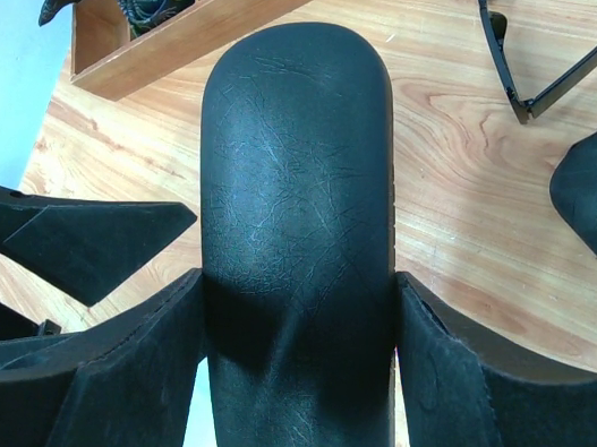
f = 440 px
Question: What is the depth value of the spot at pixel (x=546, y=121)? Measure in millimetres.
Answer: 246 millimetres

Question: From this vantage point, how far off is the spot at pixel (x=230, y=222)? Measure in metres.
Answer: 0.127 metres

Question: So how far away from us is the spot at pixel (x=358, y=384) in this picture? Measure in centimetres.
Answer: 12.5 centimetres

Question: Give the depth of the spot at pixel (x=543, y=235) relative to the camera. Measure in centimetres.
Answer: 23.9 centimetres

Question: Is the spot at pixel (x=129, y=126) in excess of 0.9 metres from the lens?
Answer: no

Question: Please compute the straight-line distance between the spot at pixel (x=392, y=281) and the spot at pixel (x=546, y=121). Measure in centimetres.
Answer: 18.1 centimetres

